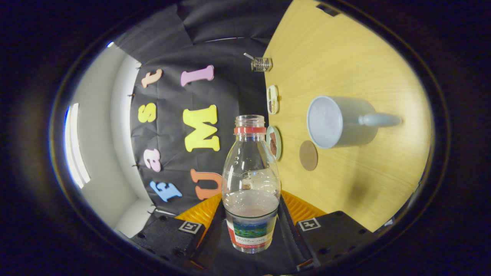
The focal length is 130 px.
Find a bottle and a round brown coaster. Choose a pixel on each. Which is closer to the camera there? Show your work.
Bottle: at (251, 185), depth ~ 9.8 cm
Round brown coaster: at (307, 148), depth ~ 33.5 cm
Depths: 9.8 < 33.5
Closer: bottle
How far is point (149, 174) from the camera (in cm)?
92.2
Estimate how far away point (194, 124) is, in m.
0.837
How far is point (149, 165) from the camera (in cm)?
90.7
